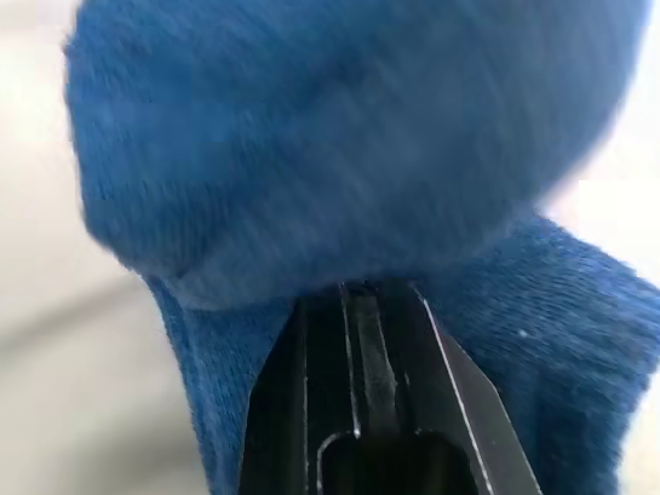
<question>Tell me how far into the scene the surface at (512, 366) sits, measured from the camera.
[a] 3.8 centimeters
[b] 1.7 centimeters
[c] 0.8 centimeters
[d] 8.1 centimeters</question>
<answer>d</answer>
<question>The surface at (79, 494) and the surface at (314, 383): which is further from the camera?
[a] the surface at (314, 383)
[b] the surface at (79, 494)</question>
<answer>b</answer>
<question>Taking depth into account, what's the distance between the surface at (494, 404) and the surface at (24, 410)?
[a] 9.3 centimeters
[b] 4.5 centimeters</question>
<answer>a</answer>
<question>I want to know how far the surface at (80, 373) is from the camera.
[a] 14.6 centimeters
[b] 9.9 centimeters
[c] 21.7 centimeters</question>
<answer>b</answer>
